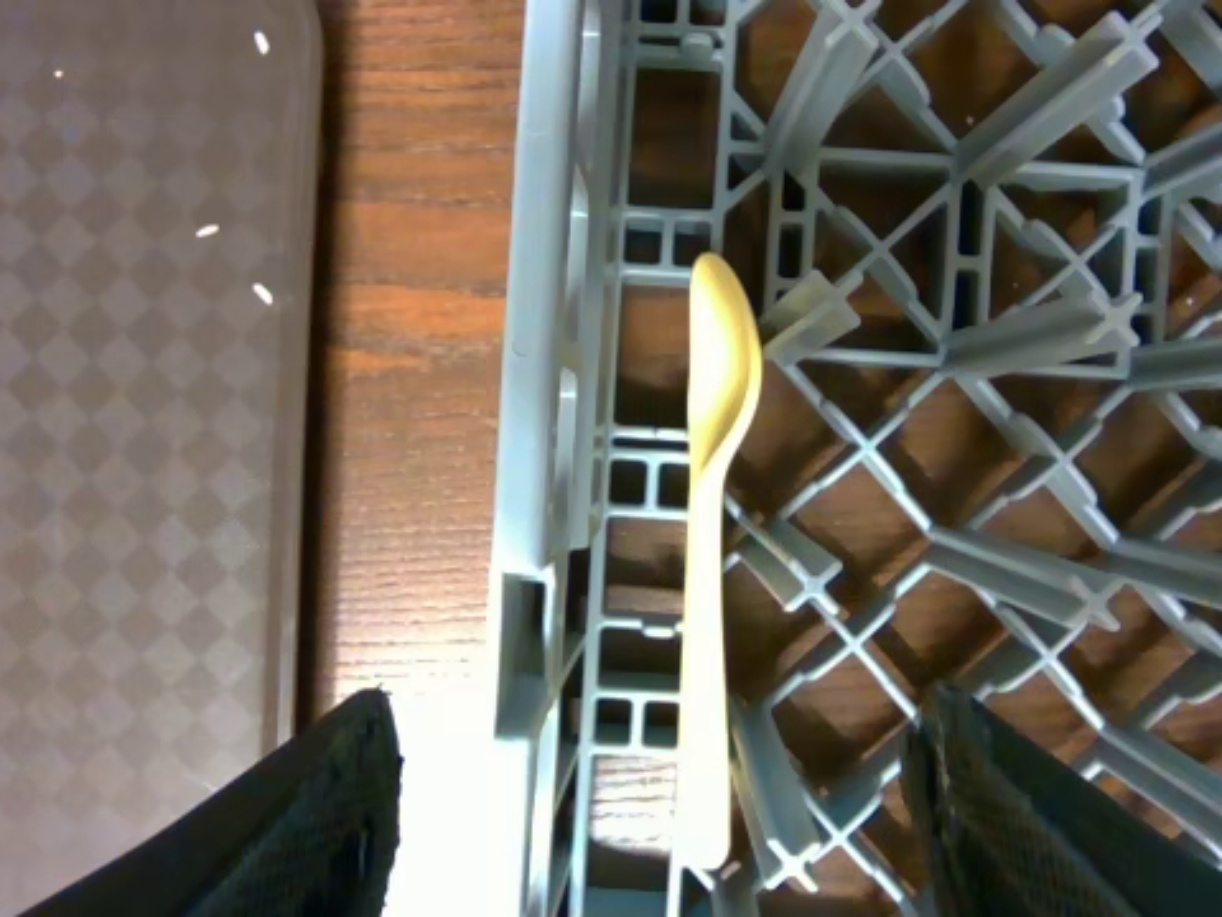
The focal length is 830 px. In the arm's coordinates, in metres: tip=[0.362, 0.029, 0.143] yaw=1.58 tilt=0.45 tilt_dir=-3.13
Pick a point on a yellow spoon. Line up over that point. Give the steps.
Yellow spoon: at (726, 347)
Spot straight below the gripper: (643, 581)
Offset right in the picture ≈ 0.016 m
Offset up in the picture ≈ 0.056 m
Picture right, in the arm's axes = (cos(yaw), sin(yaw)) = (cos(1.58), sin(1.58)) = (-0.009, 1.000)
Picture up, in the arm's axes = (-sin(yaw), cos(yaw)) = (-1.000, -0.009)
Move = offset right × picture right + offset up × picture up = 0.016 × (-0.009, 1.000) + 0.056 × (-1.000, -0.009) = (-0.056, 0.015) m
Target = tip + move = (0.362, 0.029) + (-0.056, 0.015) = (0.306, 0.044) m
Distance to move = √((-0.056)² + 0.015²) = 0.058 m
Lined up before moving (within 0.02 m)? 0.058 ≥ 0.02, so no
